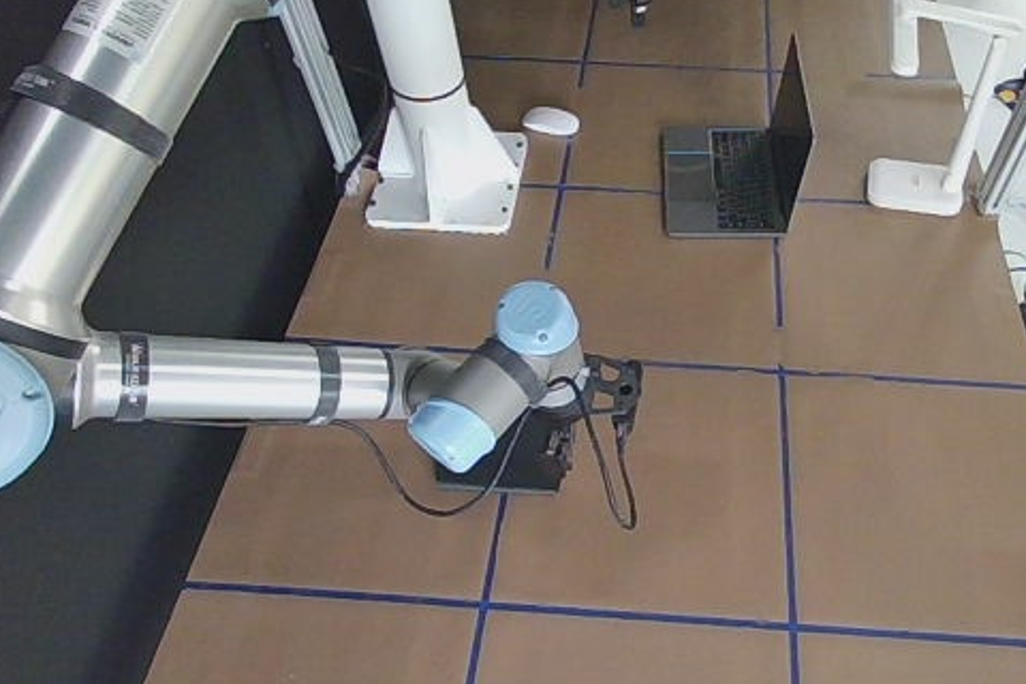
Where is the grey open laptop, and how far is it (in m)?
(732, 182), 1.474 m
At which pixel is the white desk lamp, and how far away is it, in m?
(903, 184), 1.454 m
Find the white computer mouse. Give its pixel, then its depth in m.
(552, 120), 1.561 m
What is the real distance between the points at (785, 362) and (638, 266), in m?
0.309
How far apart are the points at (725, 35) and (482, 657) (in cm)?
143.6
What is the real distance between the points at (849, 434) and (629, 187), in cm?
63.5
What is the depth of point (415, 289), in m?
1.339
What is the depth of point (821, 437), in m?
1.168
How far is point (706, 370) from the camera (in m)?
1.236
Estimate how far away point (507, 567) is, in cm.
105.6
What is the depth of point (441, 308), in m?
1.310
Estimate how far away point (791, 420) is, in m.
1.184
